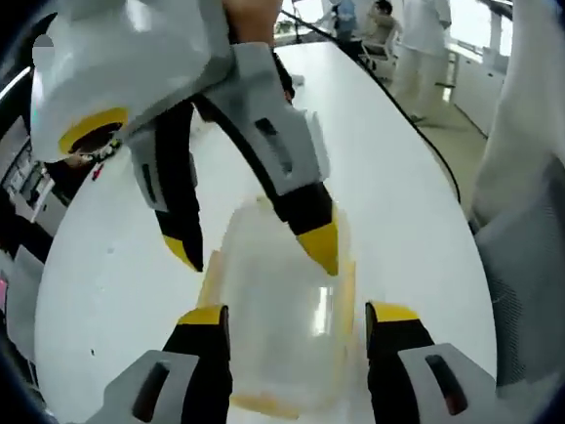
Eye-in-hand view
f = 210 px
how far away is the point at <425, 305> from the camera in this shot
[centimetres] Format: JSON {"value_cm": 16.6}
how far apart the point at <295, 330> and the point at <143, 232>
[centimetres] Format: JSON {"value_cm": 30.1}
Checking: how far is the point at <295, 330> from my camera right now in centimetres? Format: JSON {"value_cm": 18.5}
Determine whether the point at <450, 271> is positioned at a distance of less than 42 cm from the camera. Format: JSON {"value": true}
